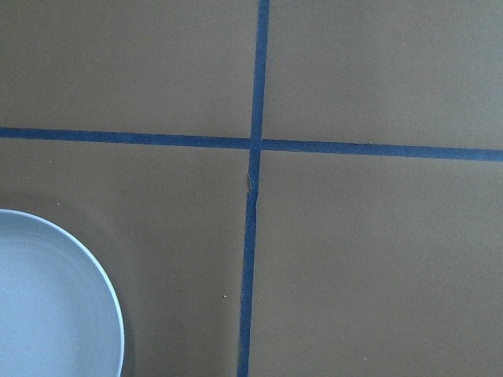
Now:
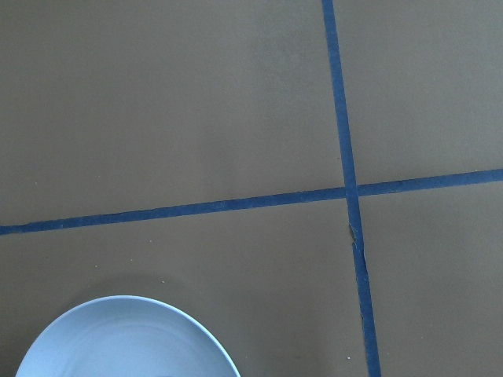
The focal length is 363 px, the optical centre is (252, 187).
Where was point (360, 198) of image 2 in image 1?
[262, 151]
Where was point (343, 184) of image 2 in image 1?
[249, 136]
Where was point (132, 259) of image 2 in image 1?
[28, 177]
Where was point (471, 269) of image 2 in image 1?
[348, 231]
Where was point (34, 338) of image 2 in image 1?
out of view
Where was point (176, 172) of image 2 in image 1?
[86, 96]
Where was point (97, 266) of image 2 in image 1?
out of view
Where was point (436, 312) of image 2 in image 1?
[309, 265]
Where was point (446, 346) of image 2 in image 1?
[312, 296]
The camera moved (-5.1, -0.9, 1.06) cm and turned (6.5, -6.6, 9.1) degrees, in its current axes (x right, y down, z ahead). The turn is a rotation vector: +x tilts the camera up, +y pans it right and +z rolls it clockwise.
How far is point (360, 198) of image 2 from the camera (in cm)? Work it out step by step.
In image 1: (262, 151)
Lens distortion: small
Without the rotation = (262, 151) rotated by (-6.5, 6.6, -9.1) degrees = (301, 188)
Parallax in x = 301 - 360 = -59 px
Pixels from centre = 301 - 252 = 49 px
Depth = (focal length * move right - pixels from centre * move ahead) / parallax = (363 * (-5.1) - 49 * 1.06) / (-59) = (-1851.3 - 51.94) / (-59) = -1903.24 / (-59) = 32.3 cm
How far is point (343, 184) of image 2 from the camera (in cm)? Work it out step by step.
In image 1: (249, 136)
Lens distortion: small
Without the rotation = (249, 136) rotated by (-6.5, 6.6, -9.1) degrees = (286, 175)
Parallax in x = 286 - 343 = -57 px
Pixels from centre = 286 - 252 = 34 px
Depth = (focal length * move right - pixels from centre * move ahead) / parallax = (363 * (-5.1) - 34 * 1.06) / (-57) = (-1851.3 - 36.04) / (-57) = -1887.34 / (-57) = 33.1 cm
